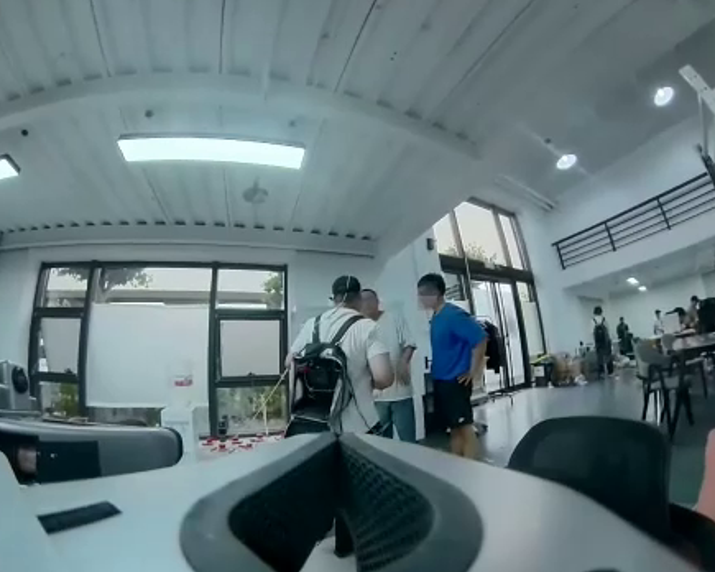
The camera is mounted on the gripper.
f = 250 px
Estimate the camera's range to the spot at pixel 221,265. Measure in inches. Looks like 126.5 in.
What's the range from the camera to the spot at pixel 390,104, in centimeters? Estimated at 167.8 cm.
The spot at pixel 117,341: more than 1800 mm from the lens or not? Yes
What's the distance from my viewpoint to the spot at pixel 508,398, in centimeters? Roughly 408.0 cm.
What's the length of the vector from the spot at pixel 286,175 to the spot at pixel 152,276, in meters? Estimated: 2.406 m.
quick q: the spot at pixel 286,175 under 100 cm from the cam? No
